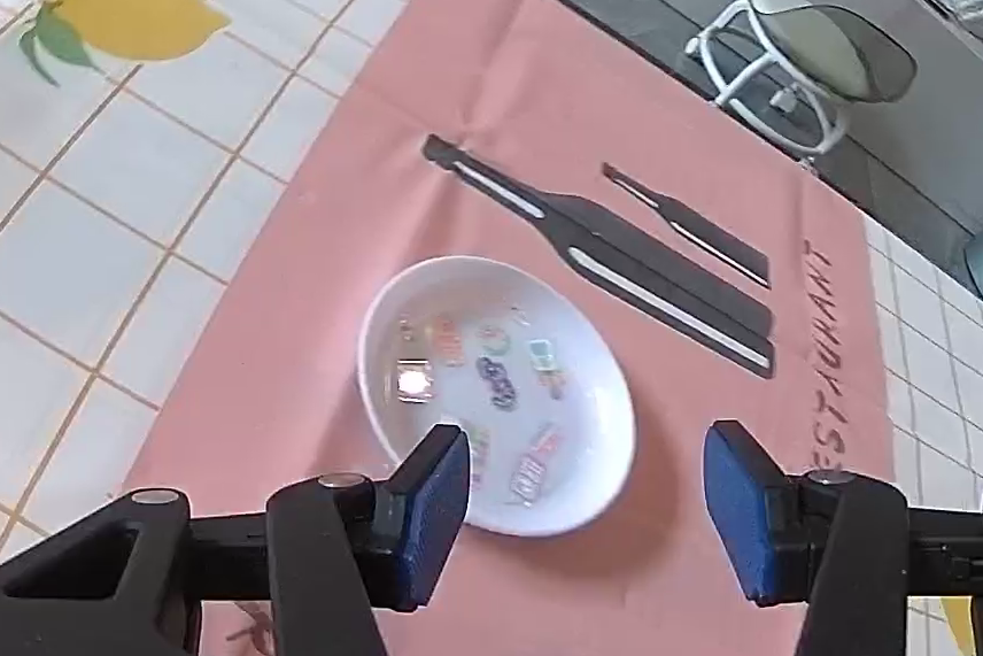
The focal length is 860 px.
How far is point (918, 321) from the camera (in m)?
0.47
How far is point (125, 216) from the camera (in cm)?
22.9
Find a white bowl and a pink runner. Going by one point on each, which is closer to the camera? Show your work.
White bowl: at (580, 433), depth ≈ 27.8 cm
Pink runner: at (485, 64), depth ≈ 37.4 cm
Compare the depths: 27.8 < 37.4
Answer: white bowl
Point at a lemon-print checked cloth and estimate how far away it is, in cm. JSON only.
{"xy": [31, 18], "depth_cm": 24.2}
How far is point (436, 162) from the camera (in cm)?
31.8
